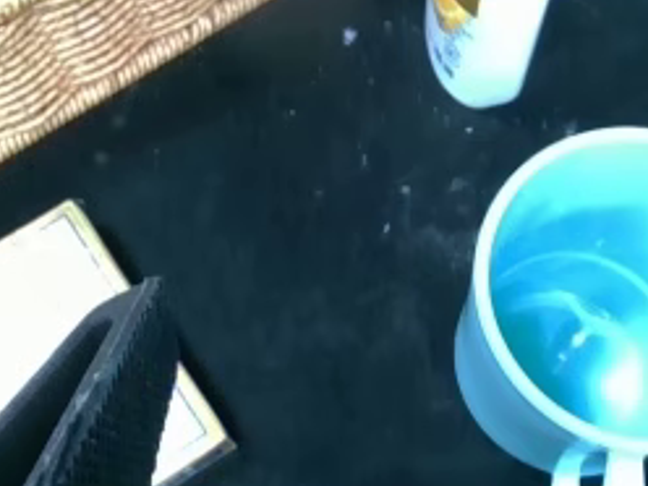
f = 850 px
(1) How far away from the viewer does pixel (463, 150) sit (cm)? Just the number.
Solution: 30.8
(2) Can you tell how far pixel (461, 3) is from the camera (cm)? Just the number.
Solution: 26.9
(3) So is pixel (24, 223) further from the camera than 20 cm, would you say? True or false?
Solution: true
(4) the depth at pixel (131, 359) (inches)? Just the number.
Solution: 3.9
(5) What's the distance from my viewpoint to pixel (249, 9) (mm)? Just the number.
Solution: 334
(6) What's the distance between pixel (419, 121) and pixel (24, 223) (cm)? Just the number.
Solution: 14.3
